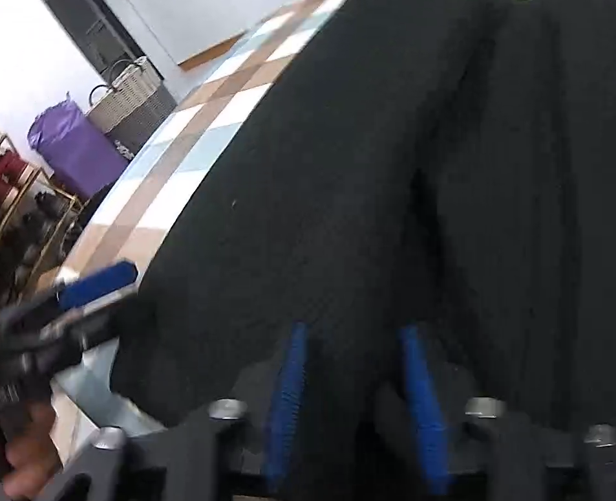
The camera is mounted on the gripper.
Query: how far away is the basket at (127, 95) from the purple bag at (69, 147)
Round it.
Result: around 35 centimeters
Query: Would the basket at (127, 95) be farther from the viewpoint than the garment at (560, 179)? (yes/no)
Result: yes
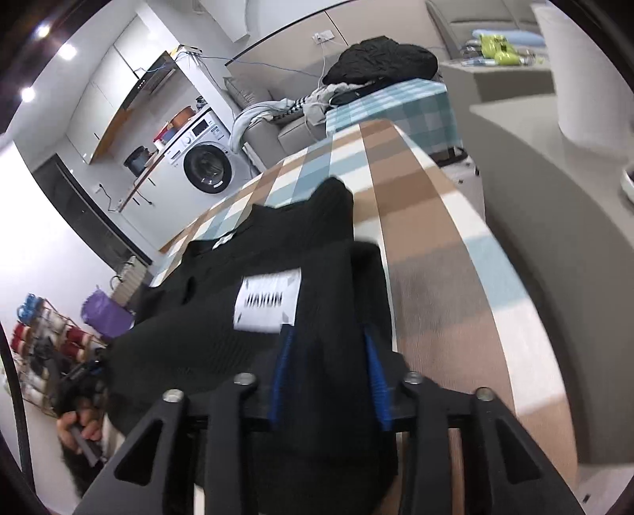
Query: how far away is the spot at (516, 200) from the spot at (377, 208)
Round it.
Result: around 16 centimeters
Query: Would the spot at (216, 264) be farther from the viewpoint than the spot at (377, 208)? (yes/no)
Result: yes
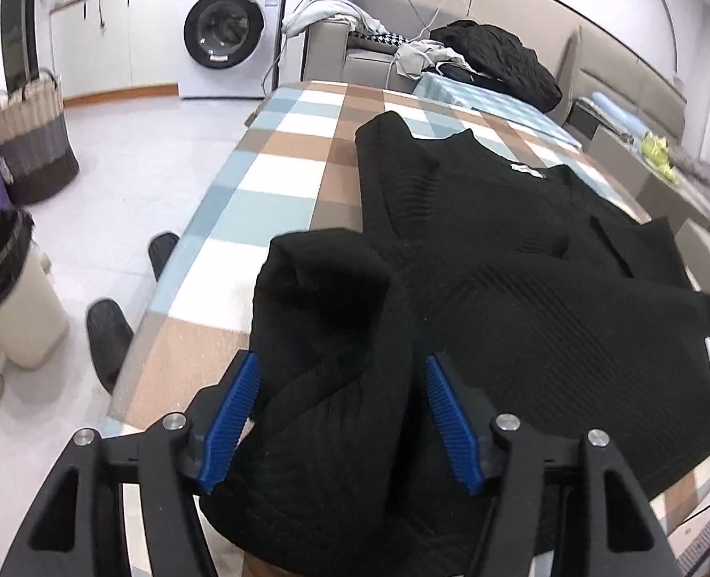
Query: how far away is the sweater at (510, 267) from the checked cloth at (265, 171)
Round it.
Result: around 22 centimeters
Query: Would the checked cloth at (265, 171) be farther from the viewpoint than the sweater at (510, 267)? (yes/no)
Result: yes
